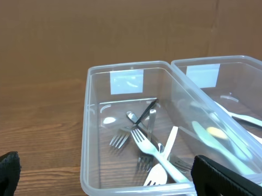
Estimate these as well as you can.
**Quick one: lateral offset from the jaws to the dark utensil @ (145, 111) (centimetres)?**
8.9 cm right.

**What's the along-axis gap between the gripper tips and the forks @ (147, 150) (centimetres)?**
15.6 cm.

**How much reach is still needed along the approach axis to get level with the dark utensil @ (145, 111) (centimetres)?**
28.1 cm.

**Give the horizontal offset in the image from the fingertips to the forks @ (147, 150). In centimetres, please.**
6.8 cm right.

